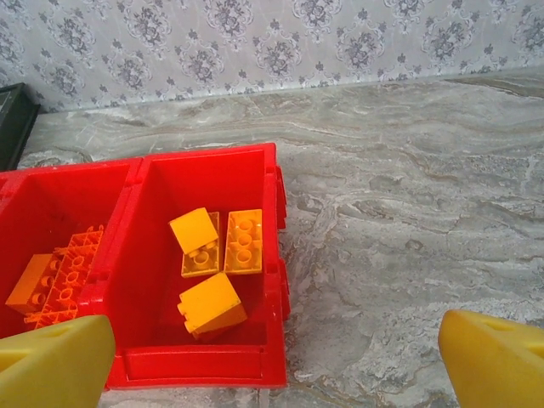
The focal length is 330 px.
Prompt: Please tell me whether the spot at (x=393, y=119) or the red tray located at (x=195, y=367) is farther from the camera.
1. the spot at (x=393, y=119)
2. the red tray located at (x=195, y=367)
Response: 1. the spot at (x=393, y=119)

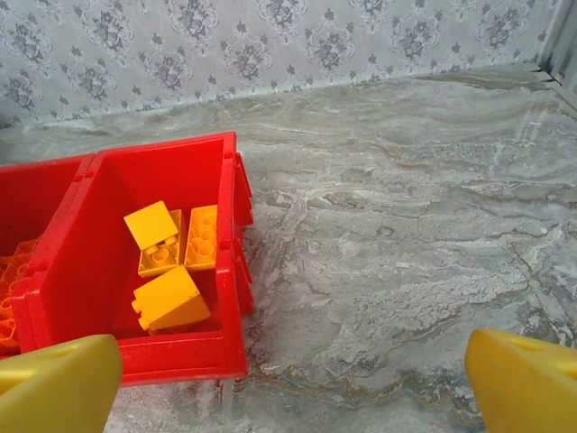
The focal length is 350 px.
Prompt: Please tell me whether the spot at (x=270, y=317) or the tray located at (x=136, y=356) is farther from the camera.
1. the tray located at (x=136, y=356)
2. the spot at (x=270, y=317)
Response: 2. the spot at (x=270, y=317)

